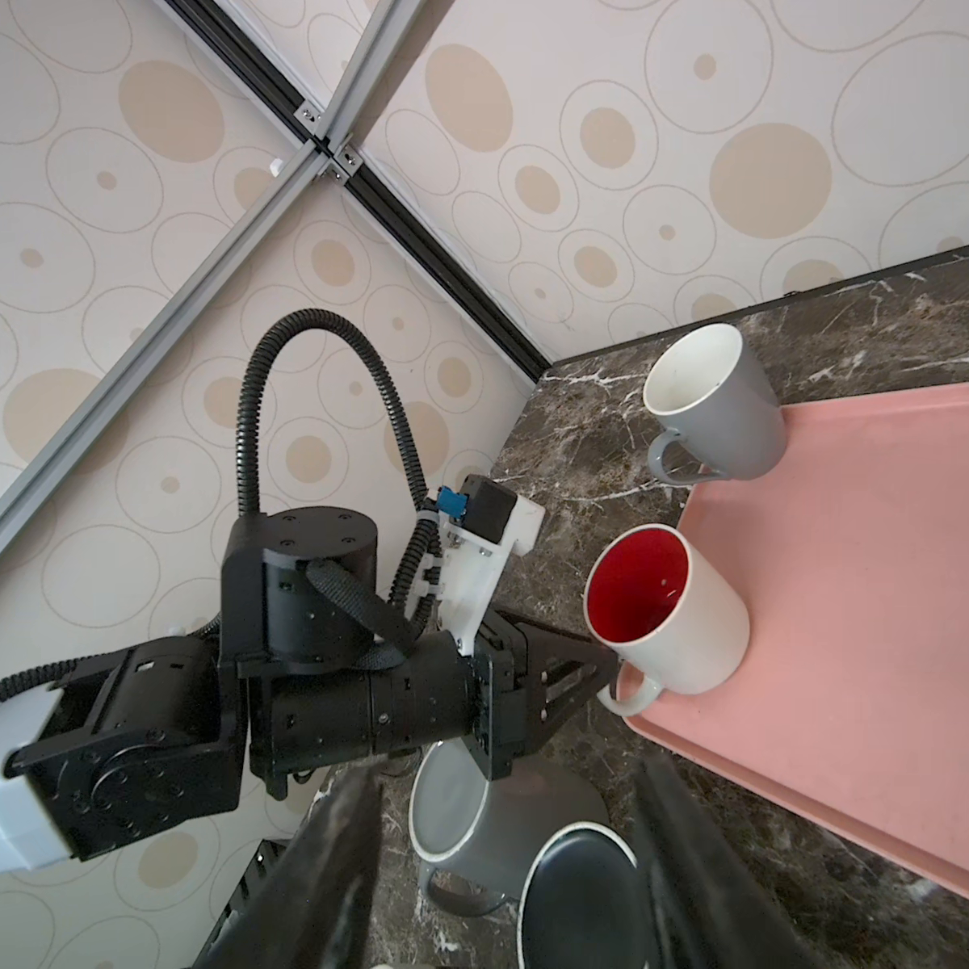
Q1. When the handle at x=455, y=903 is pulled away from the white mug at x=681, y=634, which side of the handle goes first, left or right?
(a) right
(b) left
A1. b

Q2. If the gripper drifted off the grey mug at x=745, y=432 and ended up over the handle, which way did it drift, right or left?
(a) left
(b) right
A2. a

